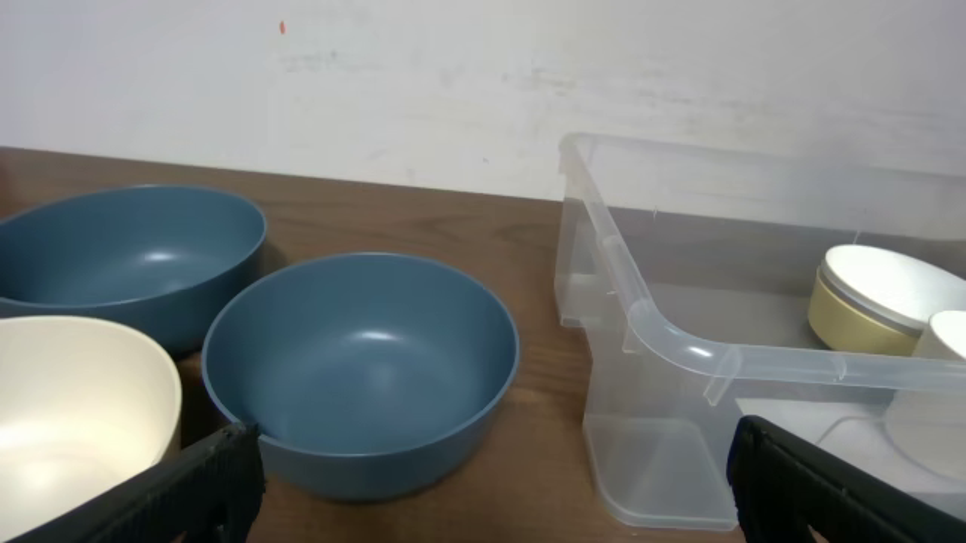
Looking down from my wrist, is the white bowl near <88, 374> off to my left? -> yes
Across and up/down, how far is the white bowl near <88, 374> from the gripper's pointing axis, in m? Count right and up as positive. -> (-0.210, -0.089)
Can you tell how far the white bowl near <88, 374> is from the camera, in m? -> 0.256
